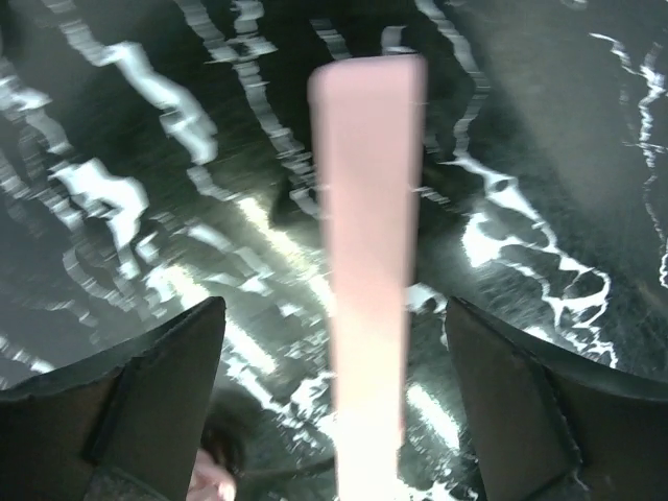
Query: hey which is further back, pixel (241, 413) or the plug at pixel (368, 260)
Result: pixel (241, 413)
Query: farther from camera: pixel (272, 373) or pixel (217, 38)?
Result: pixel (272, 373)
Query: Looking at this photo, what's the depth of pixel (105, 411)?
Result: 74 millimeters
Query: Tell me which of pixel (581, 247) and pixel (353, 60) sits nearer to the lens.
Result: pixel (353, 60)
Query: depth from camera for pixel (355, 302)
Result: 143 millimeters
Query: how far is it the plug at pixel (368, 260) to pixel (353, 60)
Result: 72 millimeters
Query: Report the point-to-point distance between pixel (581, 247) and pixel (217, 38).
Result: 165 millimeters
